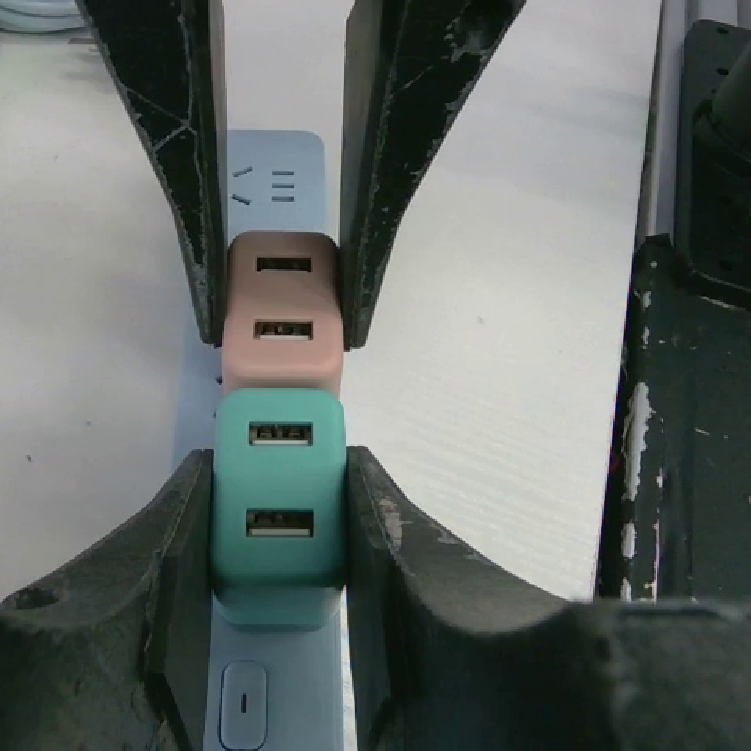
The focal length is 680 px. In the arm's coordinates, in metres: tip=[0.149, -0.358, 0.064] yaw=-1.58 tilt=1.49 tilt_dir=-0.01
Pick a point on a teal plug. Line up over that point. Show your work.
Teal plug: at (279, 462)
Going straight down, the gripper lands at: (283, 462)
Gap right in the picture: about -0.001 m
Gap up in the picture: about -0.010 m
Picture right, in the arm's axes = (cos(yaw), sin(yaw)) = (cos(-1.58), sin(-1.58)) = (-0.009, -1.000)
Picture up, in the arm's axes = (-sin(yaw), cos(yaw)) = (1.000, -0.009)
Move = gap right * picture right + gap up * picture up = -0.001 * (-0.009, -1.000) + (-0.010) * (1.000, -0.009) = (-0.010, 0.001) m
New position = tip + move = (0.149, -0.358) + (-0.010, 0.001) = (0.139, -0.357) m
Distance to move = sqrt((-0.010)^2 + 0.001^2) = 0.010 m
Lined up before the move (within 0.02 m)? 0.010 < 0.02, so yes
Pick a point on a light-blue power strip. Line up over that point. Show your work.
Light-blue power strip: at (279, 712)
Going straight down, the gripper lands at: (283, 462)
Gap right in the picture: about 0.000 m
Gap up in the picture: about -0.047 m
Picture right, in the arm's axes = (cos(yaw), sin(yaw)) = (cos(-1.58), sin(-1.58)) = (-0.009, -1.000)
Picture up, in the arm's axes = (-sin(yaw), cos(yaw)) = (1.000, -0.009)
Move = gap right * picture right + gap up * picture up = 0.000 * (-0.009, -1.000) + (-0.047) * (1.000, -0.009) = (-0.047, 0.000) m
New position = tip + move = (0.149, -0.358) + (-0.047, 0.000) = (0.102, -0.358) m
Distance to move = sqrt((-0.047)^2 + 0.000^2) = 0.047 m
Lined up before the move (within 0.02 m)? 0.047 >= 0.02, so no
